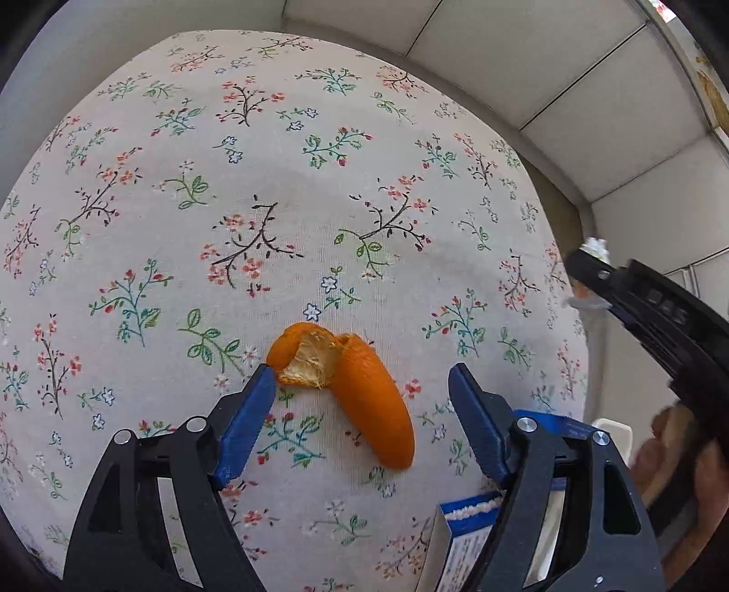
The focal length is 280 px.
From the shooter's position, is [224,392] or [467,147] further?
[467,147]

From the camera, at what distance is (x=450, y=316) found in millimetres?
175

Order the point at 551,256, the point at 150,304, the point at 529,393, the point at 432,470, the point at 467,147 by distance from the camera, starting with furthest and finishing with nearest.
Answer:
the point at 551,256 → the point at 467,147 → the point at 529,393 → the point at 432,470 → the point at 150,304

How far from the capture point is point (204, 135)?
139mm

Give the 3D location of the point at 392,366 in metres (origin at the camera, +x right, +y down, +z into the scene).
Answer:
(0.015, 0.039, 0.154)

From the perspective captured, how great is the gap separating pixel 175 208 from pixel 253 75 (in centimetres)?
13.0

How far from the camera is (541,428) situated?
6.7 centimetres

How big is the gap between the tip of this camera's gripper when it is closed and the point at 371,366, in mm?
4

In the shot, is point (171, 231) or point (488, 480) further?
point (488, 480)

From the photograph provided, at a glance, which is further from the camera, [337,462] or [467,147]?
[467,147]

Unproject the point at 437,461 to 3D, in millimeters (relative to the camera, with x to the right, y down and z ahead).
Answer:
(45, 102, 149)

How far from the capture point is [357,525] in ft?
0.402

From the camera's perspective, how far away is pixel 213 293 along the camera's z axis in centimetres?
13.1

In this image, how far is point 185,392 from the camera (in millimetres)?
114

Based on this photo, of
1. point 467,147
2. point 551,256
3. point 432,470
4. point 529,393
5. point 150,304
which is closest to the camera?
point 150,304

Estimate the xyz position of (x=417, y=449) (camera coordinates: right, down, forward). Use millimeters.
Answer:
(31, 89, 147)

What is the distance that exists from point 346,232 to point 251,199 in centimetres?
6.0

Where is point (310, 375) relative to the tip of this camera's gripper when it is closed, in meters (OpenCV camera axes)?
(-0.026, 0.004, 0.003)

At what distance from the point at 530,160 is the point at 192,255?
3.247ft

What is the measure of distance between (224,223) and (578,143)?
95.9cm

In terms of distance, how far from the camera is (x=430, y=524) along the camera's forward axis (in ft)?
0.443

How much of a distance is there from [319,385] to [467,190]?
7.19 inches

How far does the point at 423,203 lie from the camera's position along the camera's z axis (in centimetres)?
18.4

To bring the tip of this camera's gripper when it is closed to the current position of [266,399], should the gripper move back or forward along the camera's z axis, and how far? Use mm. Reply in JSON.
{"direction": "back", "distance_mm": 29}

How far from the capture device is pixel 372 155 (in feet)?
0.578

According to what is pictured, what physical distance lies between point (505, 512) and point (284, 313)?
129 millimetres

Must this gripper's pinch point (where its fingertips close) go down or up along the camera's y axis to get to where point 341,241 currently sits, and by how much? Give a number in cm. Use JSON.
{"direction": "up", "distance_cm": 6.7}
